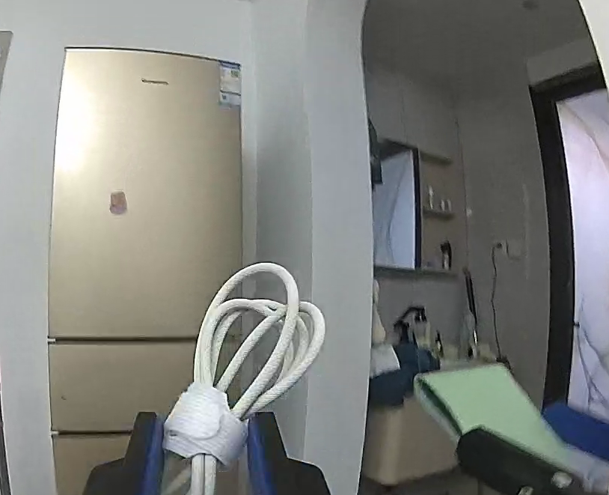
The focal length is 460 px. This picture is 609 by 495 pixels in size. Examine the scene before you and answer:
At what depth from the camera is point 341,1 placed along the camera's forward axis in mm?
1594

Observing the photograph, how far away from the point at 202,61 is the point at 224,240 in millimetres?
543

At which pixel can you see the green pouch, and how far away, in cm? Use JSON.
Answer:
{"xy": [490, 408], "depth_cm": 19.2}

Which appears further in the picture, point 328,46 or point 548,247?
point 548,247

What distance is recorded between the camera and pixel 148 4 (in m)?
1.735

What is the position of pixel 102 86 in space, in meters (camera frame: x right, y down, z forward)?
(-0.527, -0.459, 1.124)

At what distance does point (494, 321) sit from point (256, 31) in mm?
1785

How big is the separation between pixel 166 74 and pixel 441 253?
5.318ft

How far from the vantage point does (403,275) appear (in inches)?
85.23

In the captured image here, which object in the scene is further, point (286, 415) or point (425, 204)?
point (425, 204)

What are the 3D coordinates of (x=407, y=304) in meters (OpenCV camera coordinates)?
(0.497, 0.258, 2.156)

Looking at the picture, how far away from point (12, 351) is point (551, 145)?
247.5cm

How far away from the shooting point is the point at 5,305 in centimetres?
135.4

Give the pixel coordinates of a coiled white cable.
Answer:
(249, 347)

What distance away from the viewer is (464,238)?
7.858 ft

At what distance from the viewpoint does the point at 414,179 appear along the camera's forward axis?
226.6cm

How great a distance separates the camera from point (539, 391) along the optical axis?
190.8 centimetres

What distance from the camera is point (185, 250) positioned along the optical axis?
118.8 centimetres

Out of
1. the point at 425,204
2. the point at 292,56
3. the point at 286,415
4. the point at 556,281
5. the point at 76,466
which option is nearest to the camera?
the point at 76,466
